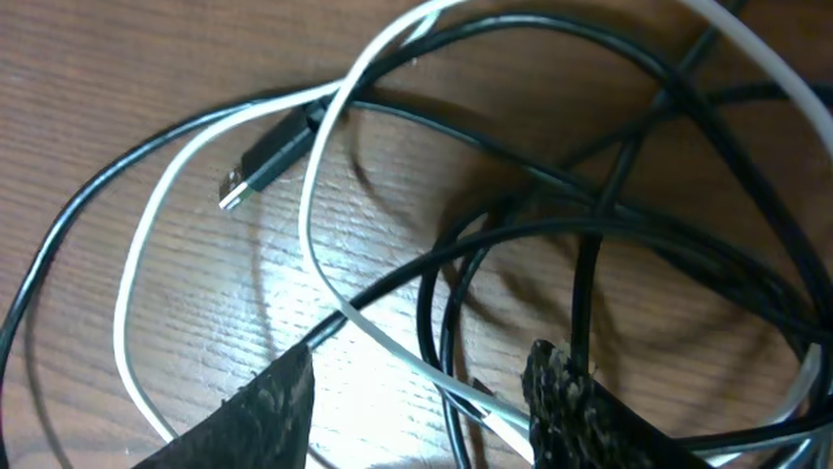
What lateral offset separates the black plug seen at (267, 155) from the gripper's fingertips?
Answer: 0.048 m to the left
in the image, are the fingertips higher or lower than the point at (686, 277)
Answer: lower
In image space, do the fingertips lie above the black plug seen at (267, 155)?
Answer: no
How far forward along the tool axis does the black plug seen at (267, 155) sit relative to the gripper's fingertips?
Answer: roughly 0.064 m
